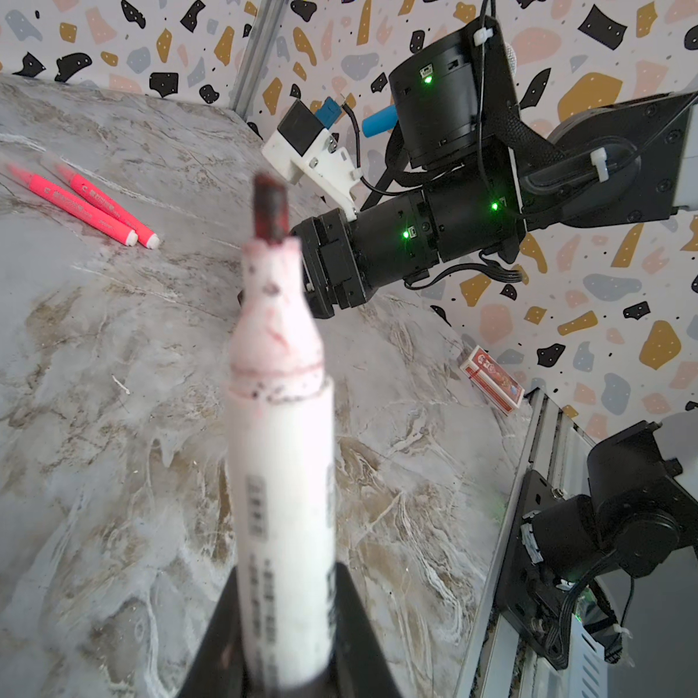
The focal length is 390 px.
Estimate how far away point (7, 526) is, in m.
0.208
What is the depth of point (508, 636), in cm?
32.5
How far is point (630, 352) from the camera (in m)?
0.563
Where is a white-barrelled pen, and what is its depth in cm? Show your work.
Position in the image: (277, 388)
Edges: (227, 435), (332, 432)
Size in pixels = √((332 - 227)² + (435 - 432)²) = 105 px
Real size ≈ 1.4 cm
Depth = focal length × real size / size in pixels = 390 × 1.4 / 105 = 5.2 cm
